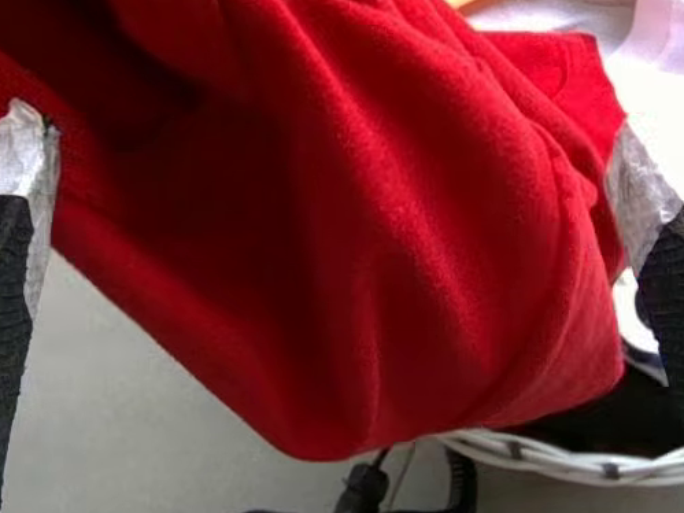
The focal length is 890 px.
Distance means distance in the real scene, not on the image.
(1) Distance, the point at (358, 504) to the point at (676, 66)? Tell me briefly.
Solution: Estimated: 32.6 cm.
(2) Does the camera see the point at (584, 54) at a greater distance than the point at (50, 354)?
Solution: nope
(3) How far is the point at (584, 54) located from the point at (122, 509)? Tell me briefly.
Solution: approx 62.5 cm
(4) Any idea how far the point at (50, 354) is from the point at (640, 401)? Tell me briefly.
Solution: About 66.3 cm.
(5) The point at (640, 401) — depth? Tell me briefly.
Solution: About 44.3 cm.
